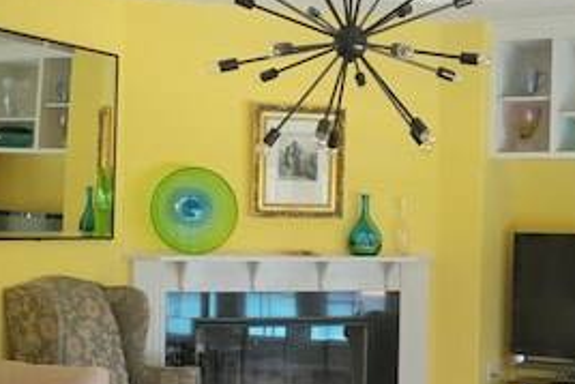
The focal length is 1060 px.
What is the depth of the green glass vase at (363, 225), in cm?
621.9
